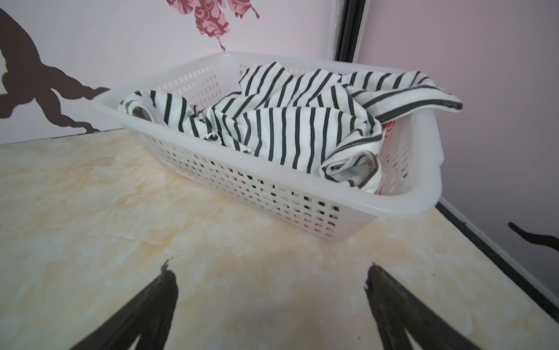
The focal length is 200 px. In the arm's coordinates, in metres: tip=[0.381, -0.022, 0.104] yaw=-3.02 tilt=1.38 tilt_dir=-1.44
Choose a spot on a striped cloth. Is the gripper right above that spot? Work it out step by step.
Striped cloth: at (307, 122)
Going straight down, the gripper lands at: (275, 338)
Offset right in the picture ≈ 0.045 m
Offset up in the picture ≈ 0.174 m
Picture right, in the arm's axes = (cos(yaw), sin(yaw)) = (cos(-3.02), sin(-3.02)) = (-0.993, -0.121)
Picture up, in the arm's axes = (-sin(yaw), cos(yaw)) = (0.121, -0.993)
Move = offset right · picture right + offset up · picture up = 0.045 · (-0.993, -0.121) + 0.174 · (0.121, -0.993) = (-0.024, -0.178) m
Target = tip + move = (0.381, -0.022) + (-0.024, -0.178) = (0.357, -0.200) m
Length of the move = √((-0.024)² + (-0.178)²) = 0.180 m
Lined up (within 0.02 m)? 0.180 ≥ 0.02, so no
